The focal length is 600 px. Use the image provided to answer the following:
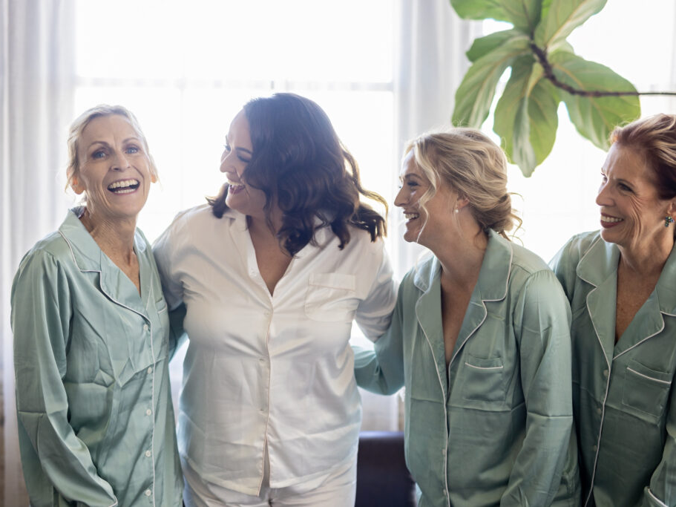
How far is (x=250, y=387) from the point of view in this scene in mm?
1609

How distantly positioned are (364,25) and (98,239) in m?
1.85

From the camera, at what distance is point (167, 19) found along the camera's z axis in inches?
111

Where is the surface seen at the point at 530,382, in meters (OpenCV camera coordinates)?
(0.48, 0.32, 1.51)

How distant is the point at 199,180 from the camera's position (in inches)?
113

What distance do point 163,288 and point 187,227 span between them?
19 centimetres

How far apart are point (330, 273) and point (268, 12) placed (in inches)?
65.9

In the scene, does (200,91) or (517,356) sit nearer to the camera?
(517,356)

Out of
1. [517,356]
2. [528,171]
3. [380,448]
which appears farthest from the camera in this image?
[380,448]

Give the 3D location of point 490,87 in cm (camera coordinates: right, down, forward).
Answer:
(24, -26, 94)

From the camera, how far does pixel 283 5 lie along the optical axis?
2.84 metres

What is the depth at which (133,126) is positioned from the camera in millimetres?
1632

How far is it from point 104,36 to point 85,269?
1.78m

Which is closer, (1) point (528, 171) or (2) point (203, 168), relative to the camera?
(1) point (528, 171)

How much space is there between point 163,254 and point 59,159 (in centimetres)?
138

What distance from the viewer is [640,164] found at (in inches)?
58.4

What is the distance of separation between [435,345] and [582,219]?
5.69 feet

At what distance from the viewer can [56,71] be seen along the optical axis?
2.76 metres

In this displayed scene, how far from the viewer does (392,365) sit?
1916 mm

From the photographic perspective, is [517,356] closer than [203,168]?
Yes

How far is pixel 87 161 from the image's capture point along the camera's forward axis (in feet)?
5.13

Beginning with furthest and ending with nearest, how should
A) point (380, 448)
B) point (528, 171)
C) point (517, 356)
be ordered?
point (380, 448), point (517, 356), point (528, 171)

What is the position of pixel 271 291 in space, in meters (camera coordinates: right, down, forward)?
(-0.18, 0.10, 1.65)
